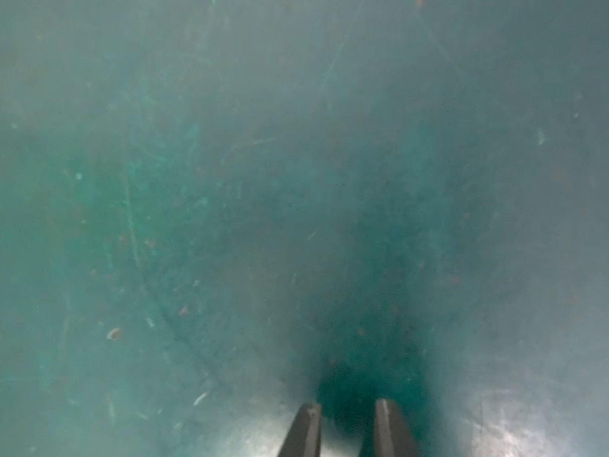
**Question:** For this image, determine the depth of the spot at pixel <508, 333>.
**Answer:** 0.093 meters

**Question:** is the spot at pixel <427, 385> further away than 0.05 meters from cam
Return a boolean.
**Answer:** true

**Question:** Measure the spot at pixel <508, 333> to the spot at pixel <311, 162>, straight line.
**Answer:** 0.079 meters

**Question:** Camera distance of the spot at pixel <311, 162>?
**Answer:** 0.107 meters

